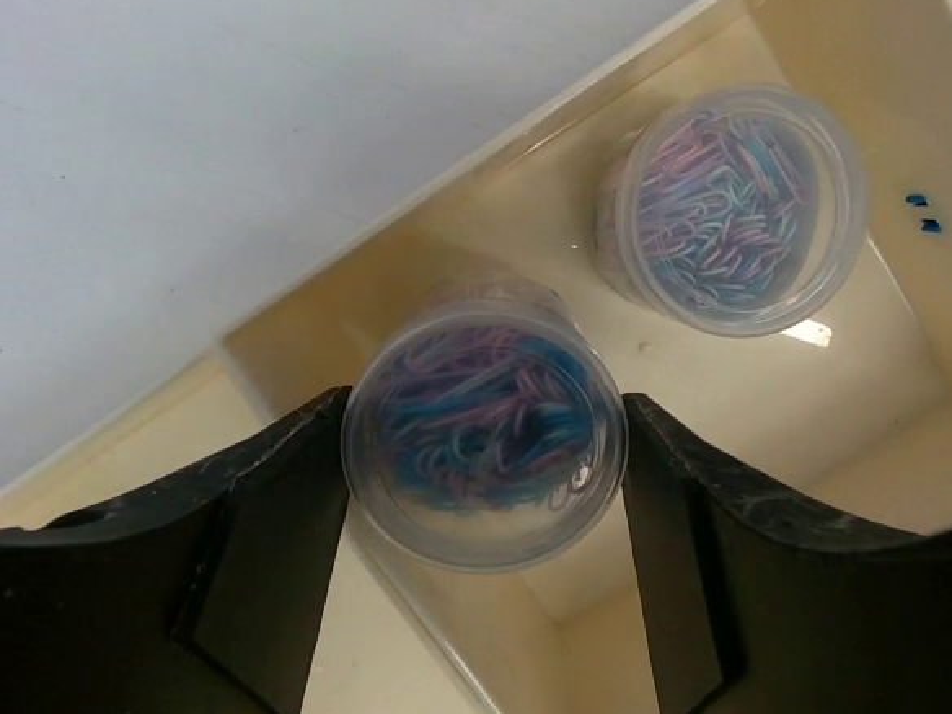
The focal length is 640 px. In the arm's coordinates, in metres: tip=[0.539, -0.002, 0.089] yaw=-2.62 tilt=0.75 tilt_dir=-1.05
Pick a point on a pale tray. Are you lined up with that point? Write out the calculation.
Pale tray: at (848, 35)
Spot straight below the gripper: (486, 405)
Offset right in the image ≈ 0.086 m
Offset up in the image ≈ 0.087 m
Image right, in the arm's axes = (cos(yaw), sin(yaw)) = (cos(-2.62), sin(-2.62)) = (-0.867, -0.498)
Image up, in the arm's axes = (-sin(yaw), cos(yaw)) = (0.498, -0.867)
Move = offset right · image right + offset up · image up = 0.086 · (-0.867, -0.498) + 0.087 · (0.498, -0.867) = (-0.031, -0.118) m
Goal = tip + move = (0.539, -0.002) + (-0.031, -0.118) = (0.508, -0.120) m
Distance to move = √((-0.031)² + (-0.118)²) = 0.122 m
Lined up (within 0.02 m)? 0.122 ≥ 0.02, so no
